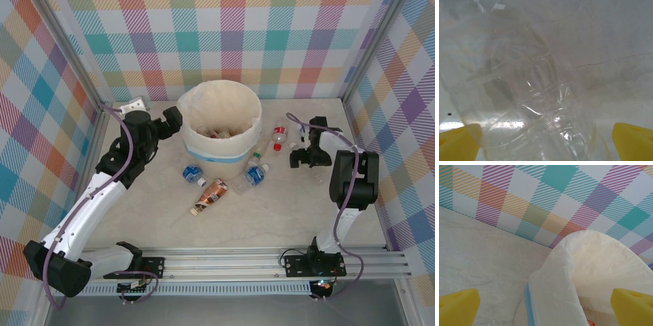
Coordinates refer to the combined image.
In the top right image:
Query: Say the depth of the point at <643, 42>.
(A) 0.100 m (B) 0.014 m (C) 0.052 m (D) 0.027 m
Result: A
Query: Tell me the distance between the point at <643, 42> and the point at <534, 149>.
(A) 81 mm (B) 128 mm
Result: B
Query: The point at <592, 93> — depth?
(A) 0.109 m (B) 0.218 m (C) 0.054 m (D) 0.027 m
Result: A
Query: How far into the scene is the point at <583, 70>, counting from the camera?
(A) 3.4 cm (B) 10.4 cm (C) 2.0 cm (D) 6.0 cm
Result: B
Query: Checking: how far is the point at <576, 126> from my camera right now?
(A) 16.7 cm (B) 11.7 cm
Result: B
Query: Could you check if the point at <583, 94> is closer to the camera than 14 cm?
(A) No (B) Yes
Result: B
